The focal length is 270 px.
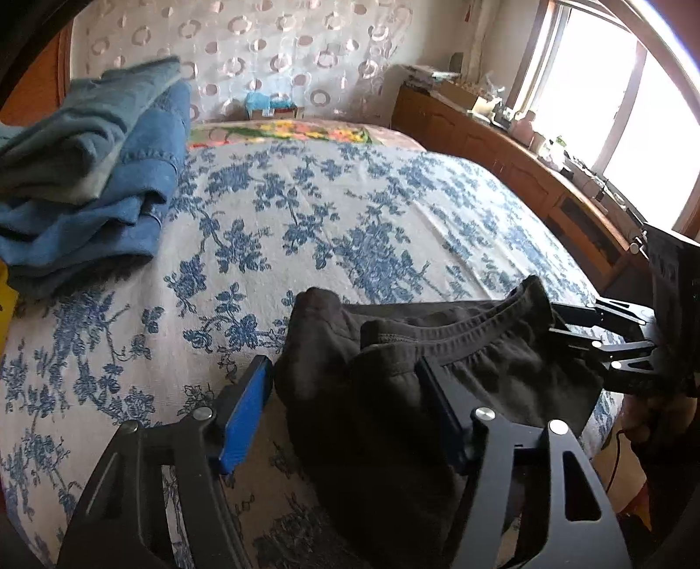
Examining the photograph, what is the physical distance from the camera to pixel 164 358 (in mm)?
117

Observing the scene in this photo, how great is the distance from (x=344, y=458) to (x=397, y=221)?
0.20 meters

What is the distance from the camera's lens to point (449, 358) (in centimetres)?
13.9

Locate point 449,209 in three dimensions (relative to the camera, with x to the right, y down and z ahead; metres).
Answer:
(0.117, -0.095, 0.272)

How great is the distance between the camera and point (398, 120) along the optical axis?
1.71m

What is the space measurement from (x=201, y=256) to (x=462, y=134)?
1.67 metres

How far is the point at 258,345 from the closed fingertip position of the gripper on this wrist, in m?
0.04

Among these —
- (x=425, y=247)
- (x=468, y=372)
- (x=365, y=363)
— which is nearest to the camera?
(x=365, y=363)

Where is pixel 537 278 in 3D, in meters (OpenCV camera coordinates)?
(0.145, -0.013, 0.165)

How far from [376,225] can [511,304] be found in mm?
124

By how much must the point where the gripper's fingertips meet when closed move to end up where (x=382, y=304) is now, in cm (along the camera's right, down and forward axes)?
(2.4, -2.9, 3.5)

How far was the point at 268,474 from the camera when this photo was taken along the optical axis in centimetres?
9.7

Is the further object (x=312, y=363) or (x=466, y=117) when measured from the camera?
(x=466, y=117)

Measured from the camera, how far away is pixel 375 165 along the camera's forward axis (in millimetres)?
299

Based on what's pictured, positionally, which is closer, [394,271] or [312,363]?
[312,363]

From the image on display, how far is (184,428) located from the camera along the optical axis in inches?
2.42

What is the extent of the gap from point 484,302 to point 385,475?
0.474 ft

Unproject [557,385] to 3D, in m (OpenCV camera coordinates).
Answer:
(0.150, 0.063, 0.138)

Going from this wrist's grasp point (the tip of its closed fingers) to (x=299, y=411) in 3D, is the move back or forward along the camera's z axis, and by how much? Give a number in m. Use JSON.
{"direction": "back", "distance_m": 0.029}

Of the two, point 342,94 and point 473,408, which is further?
point 342,94

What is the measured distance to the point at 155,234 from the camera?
0.491ft

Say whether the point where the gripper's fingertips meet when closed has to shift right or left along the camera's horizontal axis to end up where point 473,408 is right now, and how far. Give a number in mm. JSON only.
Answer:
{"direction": "right", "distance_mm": 41}

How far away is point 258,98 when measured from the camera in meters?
1.32

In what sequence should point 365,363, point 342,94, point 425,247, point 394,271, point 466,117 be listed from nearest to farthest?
1. point 365,363
2. point 394,271
3. point 425,247
4. point 466,117
5. point 342,94

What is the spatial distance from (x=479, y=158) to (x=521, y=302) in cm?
148.1

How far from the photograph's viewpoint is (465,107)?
4.041 feet

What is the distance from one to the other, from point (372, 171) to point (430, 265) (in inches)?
5.83
